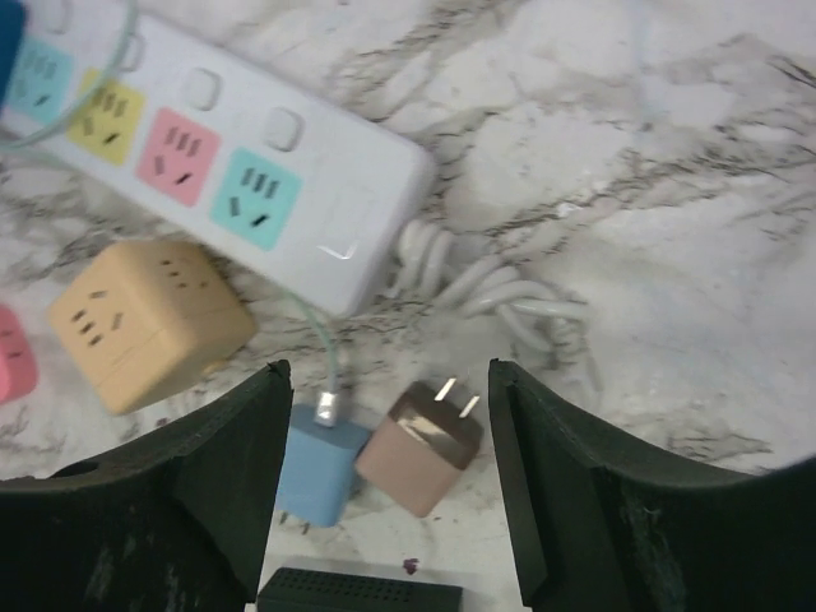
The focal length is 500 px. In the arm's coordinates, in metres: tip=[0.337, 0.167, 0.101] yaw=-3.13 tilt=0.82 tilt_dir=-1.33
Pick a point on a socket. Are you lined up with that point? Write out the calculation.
Socket: at (180, 149)
Spot straight below the gripper: (445, 338)
Offset right in the picture ≈ -0.110 m
Offset up in the picture ≈ 0.086 m
Picture right, in the arm's axes = (cos(yaw), sin(yaw)) = (cos(-3.13), sin(-3.13)) = (-1.000, -0.012)
Picture up, in the arm's axes = (-sin(yaw), cos(yaw)) = (0.012, -1.000)
Move = offset right × picture right + offset up × picture up = -0.110 × (-1.000, -0.012) + 0.086 × (0.012, -1.000) = (0.111, -0.085) m
Target = tip + move = (0.337, 0.167) + (0.111, -0.085) = (0.448, 0.082) m
Distance to move = √(0.111² + (-0.085)²) = 0.140 m
Lined up (within 0.02 m)? 0.140 ≥ 0.02, so no
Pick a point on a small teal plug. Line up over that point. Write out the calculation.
Small teal plug: at (319, 474)
Spot straight below the gripper: (445, 338)
Offset right in the picture ≈ -0.054 m
Offset up in the picture ≈ -0.059 m
Picture right, in the arm's axes = (cos(yaw), sin(yaw)) = (cos(-3.13), sin(-3.13)) = (-1.000, -0.012)
Picture up, in the arm's axes = (-sin(yaw), cos(yaw)) = (0.012, -1.000)
Move = offset right × picture right + offset up × picture up = -0.054 × (-1.000, -0.012) + (-0.059) × (0.012, -1.000) = (0.053, 0.060) m
Target = tip + move = (0.337, 0.167) + (0.053, 0.060) = (0.390, 0.227) m
Distance to move = √(0.053² + 0.060²) = 0.080 m
Lined up already (within 0.02 m)? 0.080 ≥ 0.02, so no
